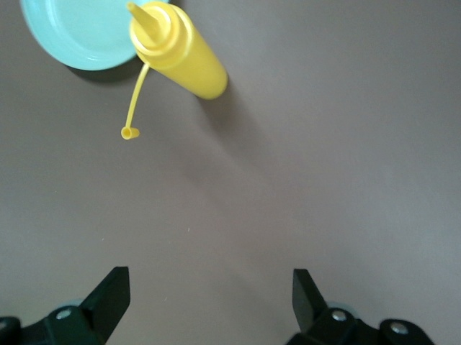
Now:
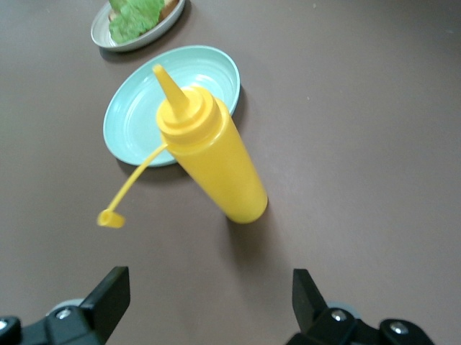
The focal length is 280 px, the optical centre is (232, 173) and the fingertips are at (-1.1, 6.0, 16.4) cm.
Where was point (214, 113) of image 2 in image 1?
[182, 28]
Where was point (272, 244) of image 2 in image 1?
[239, 109]
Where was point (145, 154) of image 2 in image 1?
[98, 55]
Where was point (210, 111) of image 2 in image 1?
[179, 27]
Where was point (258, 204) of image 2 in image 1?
[222, 82]
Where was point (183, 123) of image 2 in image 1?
[161, 45]
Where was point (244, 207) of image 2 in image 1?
[213, 87]
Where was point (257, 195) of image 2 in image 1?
[220, 75]
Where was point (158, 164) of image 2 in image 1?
[117, 64]
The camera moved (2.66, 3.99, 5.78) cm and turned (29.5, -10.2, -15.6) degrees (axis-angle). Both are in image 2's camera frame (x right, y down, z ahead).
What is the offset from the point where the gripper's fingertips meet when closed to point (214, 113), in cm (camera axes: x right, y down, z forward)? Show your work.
Same point in image 1: (182, 28)
Lens distortion: small
Without the rotation = (182, 28) rotated by (-29.5, 10.2, 15.6) degrees = (253, 182)
Disparity in y = 182 − 113 = 69 px
Pixels from centre = 182 − 173 = 9 px
Depth = (focal length × move down − pixels from centre × move ahead) / disparity = (280 × 3.99 − 9 × 5.78) / 69 = (1117.2 − 52.02) / 69 = 1065.18 / 69 = 15.4 cm
Right of the camera = (x − centre x) × depth / focal length = (214 − 232) × 15.4 / 280 = -1.0 cm
Down from the camera = (y − centre y) × depth / focal length = (113 − 173) × 15.4 / 280 = -3.3 cm
From the fingertips = (right, down, depth) − fingertips = (-1.0, -3.3, 15.4) − (-1.1, 6.0, 16.4) = (0.1, -9.3, -1.0) cm
Between the fingers? no
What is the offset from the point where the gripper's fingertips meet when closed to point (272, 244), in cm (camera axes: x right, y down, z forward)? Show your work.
Same point in image 1: (239, 109)
Lens distortion: small
Without the rotation = (239, 109) rotated by (-29.5, 10.2, 15.6) degrees = (288, 267)
Disparity in y = 267 − 244 = 23 px
Pixels from centre = 267 − 173 = 94 px
Depth = (focal length × move down − pixels from centre × move ahead) / disparity = (280 × 3.99 − 94 × 5.78) / 23 = (1117.2 − 543.32) / 23 = 573.88 / 23 = 25.0 cm
Right of the camera = (x − centre x) × depth / focal length = (272 − 232) × 25.0 / 280 = 3.6 cm
Down from the camera = (y − centre y) × depth / focal length = (244 − 173) × 25.0 / 280 = 6.3 cm
From the fingertips = (right, down, depth) − fingertips = (3.6, 6.3, 25.0) − (-1.1, 6.0, 16.4) = (4.7, 0.3, 8.6) cm
Between the fingers? no
